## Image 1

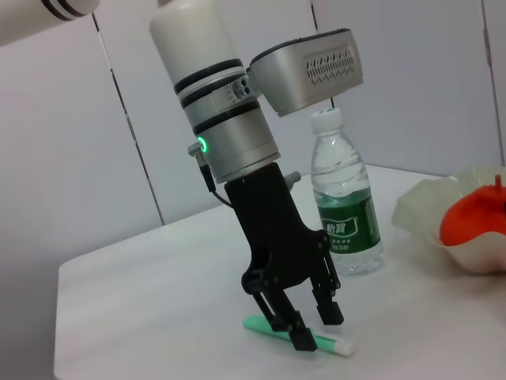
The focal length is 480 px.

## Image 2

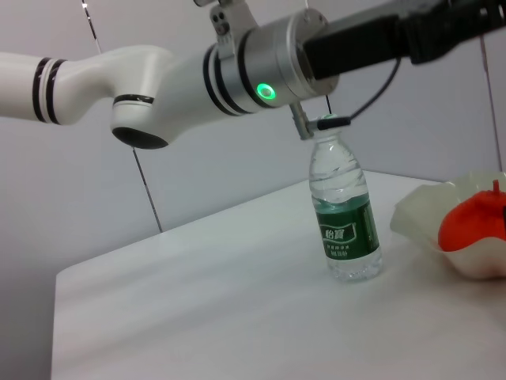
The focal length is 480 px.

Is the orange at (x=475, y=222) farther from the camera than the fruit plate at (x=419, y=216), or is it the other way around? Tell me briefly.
The fruit plate is farther.
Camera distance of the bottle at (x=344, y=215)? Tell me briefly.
Estimated at 19.5 inches.
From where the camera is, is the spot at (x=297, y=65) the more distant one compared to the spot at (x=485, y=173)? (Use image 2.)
No.
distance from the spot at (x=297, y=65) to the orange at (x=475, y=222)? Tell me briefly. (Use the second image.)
Straight line: 9.3 inches.
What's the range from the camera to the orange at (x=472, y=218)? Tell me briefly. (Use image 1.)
18.0 inches, roughly.
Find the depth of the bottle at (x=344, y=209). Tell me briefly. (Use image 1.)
Maybe 19.6 inches.
